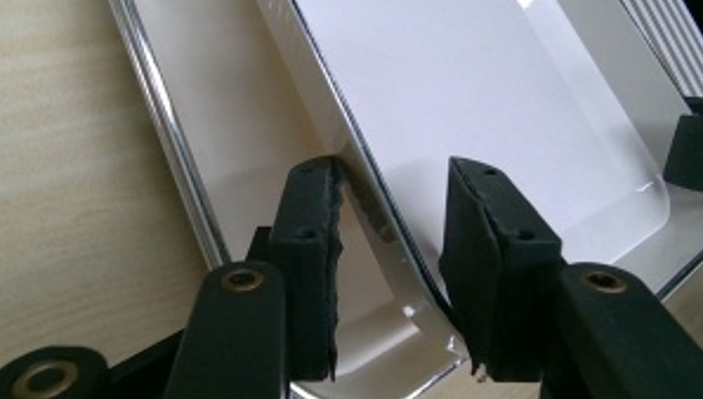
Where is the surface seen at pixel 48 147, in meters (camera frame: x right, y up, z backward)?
(-0.070, 0.012, -0.117)

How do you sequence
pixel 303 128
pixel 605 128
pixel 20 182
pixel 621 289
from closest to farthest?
pixel 621 289 → pixel 20 182 → pixel 303 128 → pixel 605 128

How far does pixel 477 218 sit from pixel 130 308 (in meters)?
0.081

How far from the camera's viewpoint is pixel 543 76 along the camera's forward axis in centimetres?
17.3

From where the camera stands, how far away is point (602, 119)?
177mm

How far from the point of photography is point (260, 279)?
6.8 centimetres

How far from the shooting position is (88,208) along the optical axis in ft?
0.388

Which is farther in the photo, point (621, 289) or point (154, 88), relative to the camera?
point (154, 88)

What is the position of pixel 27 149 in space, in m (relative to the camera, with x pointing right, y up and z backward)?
(-0.073, 0.011, -0.115)

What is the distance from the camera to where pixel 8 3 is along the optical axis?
0.402ft

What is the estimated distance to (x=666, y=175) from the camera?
171 millimetres

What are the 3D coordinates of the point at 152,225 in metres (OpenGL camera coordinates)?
(-0.049, -0.006, -0.125)

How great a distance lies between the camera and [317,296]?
73mm

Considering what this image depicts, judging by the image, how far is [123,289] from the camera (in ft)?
0.384

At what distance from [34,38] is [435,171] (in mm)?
105

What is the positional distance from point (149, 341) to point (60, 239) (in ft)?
0.098

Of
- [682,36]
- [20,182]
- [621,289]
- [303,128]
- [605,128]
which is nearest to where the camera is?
[621,289]

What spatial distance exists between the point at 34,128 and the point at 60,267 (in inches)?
1.31

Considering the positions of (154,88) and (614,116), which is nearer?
(154,88)

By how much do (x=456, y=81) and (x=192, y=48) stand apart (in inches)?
3.08

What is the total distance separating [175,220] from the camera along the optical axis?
0.129m

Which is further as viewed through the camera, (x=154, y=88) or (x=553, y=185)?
(x=553, y=185)
